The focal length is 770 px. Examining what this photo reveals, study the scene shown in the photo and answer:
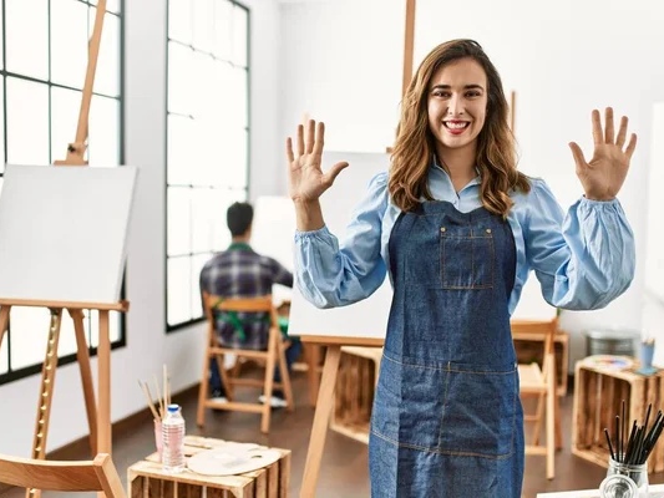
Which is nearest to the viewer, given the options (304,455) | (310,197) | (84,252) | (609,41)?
(310,197)

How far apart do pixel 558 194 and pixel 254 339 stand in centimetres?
240

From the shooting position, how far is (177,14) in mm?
4851

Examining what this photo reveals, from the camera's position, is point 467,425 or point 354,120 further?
point 354,120

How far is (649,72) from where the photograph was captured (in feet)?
17.4

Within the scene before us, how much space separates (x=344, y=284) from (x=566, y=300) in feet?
1.51

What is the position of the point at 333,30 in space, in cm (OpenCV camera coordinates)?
(1, -175, 615)

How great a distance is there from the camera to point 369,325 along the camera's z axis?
2500 millimetres

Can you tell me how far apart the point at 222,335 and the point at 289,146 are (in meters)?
3.03

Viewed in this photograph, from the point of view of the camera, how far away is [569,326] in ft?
18.4

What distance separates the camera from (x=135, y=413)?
14.3 feet

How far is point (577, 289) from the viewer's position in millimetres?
1493

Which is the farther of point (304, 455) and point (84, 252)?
point (304, 455)

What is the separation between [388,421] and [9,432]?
232 cm

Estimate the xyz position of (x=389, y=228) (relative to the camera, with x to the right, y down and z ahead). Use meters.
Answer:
(0.13, -0.04, 1.68)

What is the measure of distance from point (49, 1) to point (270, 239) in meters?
2.16

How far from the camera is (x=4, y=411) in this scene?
3.34m

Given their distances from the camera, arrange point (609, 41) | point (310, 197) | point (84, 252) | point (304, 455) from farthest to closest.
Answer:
1. point (609, 41)
2. point (304, 455)
3. point (84, 252)
4. point (310, 197)

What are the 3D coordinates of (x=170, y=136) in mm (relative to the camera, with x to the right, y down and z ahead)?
(-1009, -703, 4817)

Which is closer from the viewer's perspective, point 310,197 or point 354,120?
point 310,197

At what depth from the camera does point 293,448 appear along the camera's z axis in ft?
13.1

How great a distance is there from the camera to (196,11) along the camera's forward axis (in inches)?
201

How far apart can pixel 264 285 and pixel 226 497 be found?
216 centimetres
